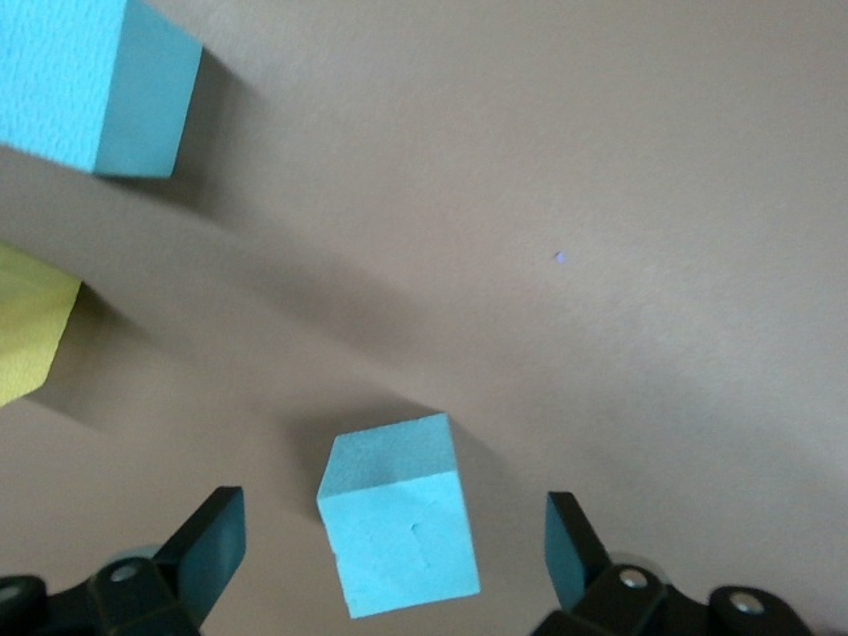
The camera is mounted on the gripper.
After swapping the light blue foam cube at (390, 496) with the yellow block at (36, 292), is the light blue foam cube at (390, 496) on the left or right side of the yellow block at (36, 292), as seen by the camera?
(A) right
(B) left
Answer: B
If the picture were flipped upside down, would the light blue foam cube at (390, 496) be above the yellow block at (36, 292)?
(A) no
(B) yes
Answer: B
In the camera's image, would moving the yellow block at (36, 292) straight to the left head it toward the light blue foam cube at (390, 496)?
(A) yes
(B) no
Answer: B
